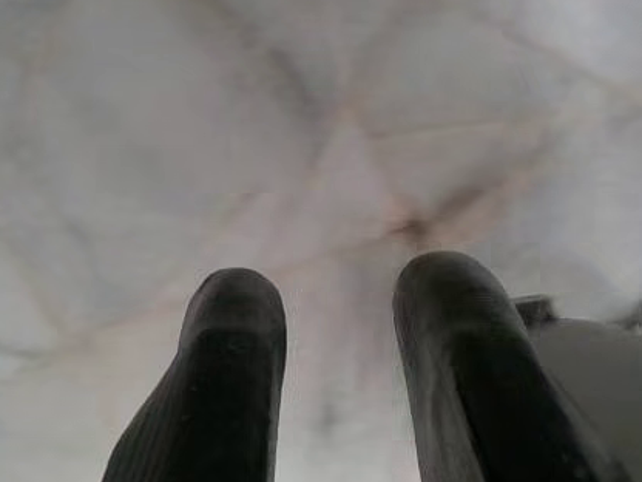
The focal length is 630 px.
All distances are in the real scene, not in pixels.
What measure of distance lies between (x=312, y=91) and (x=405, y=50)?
103 mm

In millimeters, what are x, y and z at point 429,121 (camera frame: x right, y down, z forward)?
(110, -121, 645)

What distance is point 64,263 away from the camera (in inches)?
25.48

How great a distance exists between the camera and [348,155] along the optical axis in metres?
0.645

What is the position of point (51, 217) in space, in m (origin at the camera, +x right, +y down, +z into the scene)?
(-0.285, -0.025, 0.652)

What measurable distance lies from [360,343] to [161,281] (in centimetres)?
21.6

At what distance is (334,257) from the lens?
2.114 ft

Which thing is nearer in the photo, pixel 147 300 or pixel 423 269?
pixel 423 269

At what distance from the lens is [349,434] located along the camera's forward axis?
2.122 feet

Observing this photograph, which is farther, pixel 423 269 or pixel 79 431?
pixel 79 431

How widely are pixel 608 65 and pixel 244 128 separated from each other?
37.4 cm

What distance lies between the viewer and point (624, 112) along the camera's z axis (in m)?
0.644

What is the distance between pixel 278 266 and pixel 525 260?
25.1cm

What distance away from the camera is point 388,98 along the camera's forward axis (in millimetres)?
646

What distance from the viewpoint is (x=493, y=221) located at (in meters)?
0.642

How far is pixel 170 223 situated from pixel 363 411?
11.00 inches

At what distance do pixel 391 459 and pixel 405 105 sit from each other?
36.5 centimetres

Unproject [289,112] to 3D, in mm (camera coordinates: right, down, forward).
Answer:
(-33, -132, 647)

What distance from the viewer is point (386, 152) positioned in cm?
64.5

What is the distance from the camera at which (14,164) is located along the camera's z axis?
26.41 inches
